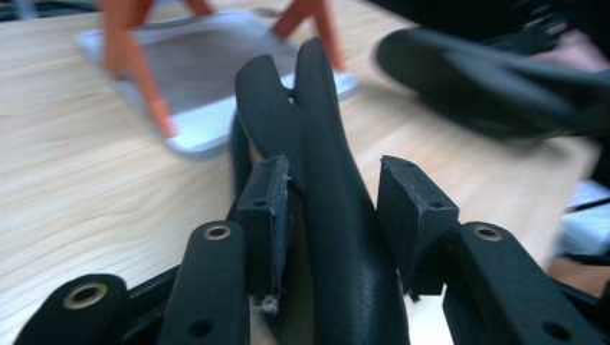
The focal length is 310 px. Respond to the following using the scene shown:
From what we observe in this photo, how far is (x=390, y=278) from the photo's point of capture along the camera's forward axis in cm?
8.4

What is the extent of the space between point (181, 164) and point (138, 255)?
3.47 inches

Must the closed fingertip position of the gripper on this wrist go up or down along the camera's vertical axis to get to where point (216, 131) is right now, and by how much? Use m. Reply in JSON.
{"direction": "up", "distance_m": 0.046}

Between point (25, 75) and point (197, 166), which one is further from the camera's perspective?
point (25, 75)

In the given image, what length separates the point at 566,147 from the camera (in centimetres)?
40.0

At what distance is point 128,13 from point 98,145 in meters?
0.113

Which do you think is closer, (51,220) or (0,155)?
(51,220)

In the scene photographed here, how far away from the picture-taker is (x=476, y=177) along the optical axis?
32.6 centimetres

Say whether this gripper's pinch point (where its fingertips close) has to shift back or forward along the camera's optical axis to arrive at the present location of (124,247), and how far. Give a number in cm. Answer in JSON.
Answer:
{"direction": "forward", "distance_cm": 9.7}

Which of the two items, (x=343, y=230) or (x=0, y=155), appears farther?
(x=0, y=155)

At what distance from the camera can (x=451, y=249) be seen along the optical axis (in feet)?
0.237

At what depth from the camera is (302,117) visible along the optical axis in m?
0.160

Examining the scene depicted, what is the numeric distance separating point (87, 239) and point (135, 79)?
0.137 meters

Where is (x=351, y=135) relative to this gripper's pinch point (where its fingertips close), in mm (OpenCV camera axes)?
(41, -48, 225)

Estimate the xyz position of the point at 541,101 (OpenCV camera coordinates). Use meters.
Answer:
(0.244, -0.074, 0.320)

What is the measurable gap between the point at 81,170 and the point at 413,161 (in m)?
0.304

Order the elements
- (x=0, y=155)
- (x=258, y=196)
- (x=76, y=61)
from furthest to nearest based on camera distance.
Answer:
1. (x=76, y=61)
2. (x=0, y=155)
3. (x=258, y=196)

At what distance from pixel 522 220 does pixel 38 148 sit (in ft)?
1.421

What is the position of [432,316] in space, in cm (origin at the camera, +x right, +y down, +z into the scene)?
(8.6, 9.8, 21.0)

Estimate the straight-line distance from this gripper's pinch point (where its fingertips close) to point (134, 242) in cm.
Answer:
16.8

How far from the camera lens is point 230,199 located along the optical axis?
0.254m

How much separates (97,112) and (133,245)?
6.33 inches

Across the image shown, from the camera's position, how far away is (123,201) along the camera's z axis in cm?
23.5

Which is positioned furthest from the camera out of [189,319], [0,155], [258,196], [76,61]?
[76,61]

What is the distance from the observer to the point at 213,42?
41.7cm

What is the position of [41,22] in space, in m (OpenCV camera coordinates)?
(-0.338, -0.193, 0.397)

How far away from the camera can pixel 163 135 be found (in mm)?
290
